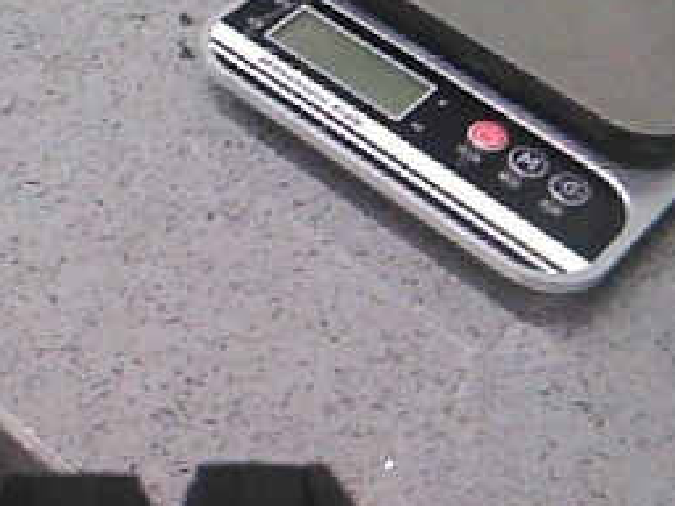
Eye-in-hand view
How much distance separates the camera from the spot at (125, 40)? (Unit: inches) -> About 17.3 in.
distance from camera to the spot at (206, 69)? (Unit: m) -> Looks like 0.416 m.
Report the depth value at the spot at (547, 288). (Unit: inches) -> I'd estimate 15.0 in.
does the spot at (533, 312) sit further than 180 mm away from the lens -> yes
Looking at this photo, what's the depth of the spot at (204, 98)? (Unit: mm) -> The camera is 429 mm from the spot at (204, 98).
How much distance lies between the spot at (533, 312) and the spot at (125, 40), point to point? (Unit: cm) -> Around 16.3 cm, point to point.
